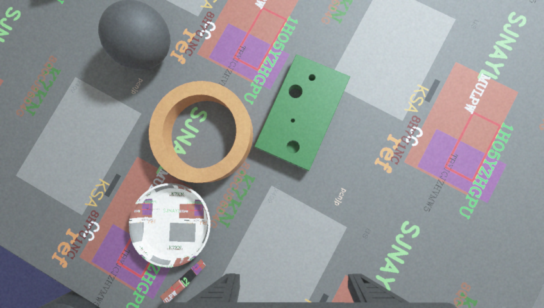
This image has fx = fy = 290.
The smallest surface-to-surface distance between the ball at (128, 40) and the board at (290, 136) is 12.3 cm.
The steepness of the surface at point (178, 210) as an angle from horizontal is 0°.
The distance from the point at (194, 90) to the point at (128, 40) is 7.3 cm.
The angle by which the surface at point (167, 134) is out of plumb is 0°.
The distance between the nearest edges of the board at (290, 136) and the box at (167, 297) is 13.0 cm.
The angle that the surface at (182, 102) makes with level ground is 89°.
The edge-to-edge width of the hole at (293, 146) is 1.4 cm.
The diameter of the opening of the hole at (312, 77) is 0.7 cm.
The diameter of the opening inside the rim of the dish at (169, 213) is 8.1 cm.
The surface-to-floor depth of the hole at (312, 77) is 1.2 cm.
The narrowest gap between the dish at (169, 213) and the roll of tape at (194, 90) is 0.6 cm.
